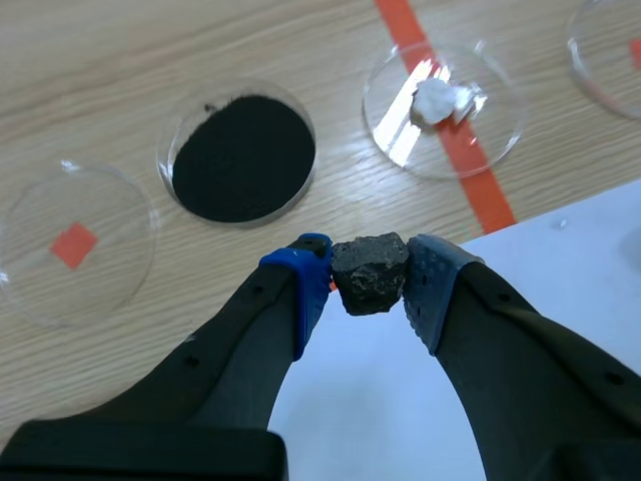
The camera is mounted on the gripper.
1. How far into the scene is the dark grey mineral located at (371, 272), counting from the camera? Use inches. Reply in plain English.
From where the picture was taken, the dark grey mineral located at (371, 272) is about 5.0 inches away.
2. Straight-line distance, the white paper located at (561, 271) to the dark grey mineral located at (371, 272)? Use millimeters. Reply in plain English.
The Euclidean distance from the white paper located at (561, 271) to the dark grey mineral located at (371, 272) measures 141 millimeters.
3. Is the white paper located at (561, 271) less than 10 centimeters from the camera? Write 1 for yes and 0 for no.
0
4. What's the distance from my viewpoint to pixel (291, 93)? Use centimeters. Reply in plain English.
Relative to the camera, pixel (291, 93) sits at a depth of 23.9 centimeters.
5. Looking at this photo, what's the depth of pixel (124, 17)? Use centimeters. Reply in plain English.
In camera coordinates, pixel (124, 17) has a depth of 25.4 centimeters.
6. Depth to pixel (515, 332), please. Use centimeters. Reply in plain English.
The distance from the camera to pixel (515, 332) is 8.3 centimeters.
